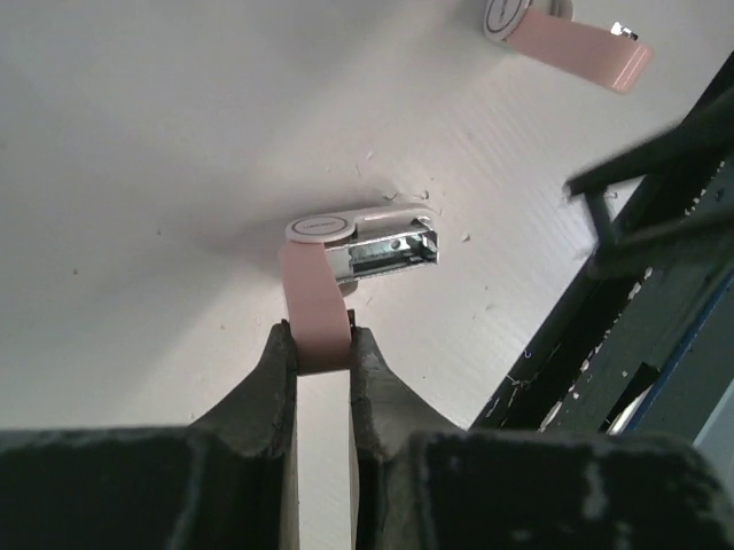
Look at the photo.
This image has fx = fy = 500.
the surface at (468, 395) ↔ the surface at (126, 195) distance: 18.1 centimeters
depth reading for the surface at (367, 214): 19.4 centimeters
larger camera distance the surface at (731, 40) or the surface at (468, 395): The surface at (731, 40)
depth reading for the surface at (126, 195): 16.7 centimeters
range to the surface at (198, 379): 18.8 centimeters
